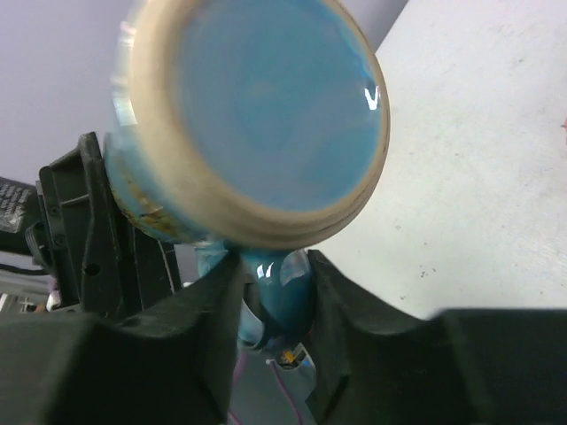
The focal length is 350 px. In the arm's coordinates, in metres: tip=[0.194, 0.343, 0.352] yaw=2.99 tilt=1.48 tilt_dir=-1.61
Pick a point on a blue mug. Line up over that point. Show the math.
Blue mug: pixel (246, 145)
Going straight down, the gripper lands at: (536, 353)
Gap right in the picture ≈ 0.048 m, ignoring height (the point only appears left of the landing spot because of the viewpoint)
Gap up in the picture ≈ -0.001 m
Picture right, in the arm's axes = (cos(yaw), sin(yaw)) = (cos(2.99), sin(2.99)) = (-0.989, 0.151)
Picture up, in the arm's axes = (-sin(yaw), cos(yaw)) = (-0.151, -0.989)
Move = gap right × picture right + gap up × picture up = 0.048 × (-0.989, 0.151) + (-0.001) × (-0.151, -0.989) = (-0.047, 0.008) m
New position = tip + move = (0.194, 0.343) + (-0.047, 0.008) = (0.147, 0.351) m
Length of the move = √((-0.047)² + 0.008²) = 0.048 m
Already lined up (within 0.02 m)? 0.048 ≥ 0.02, so no
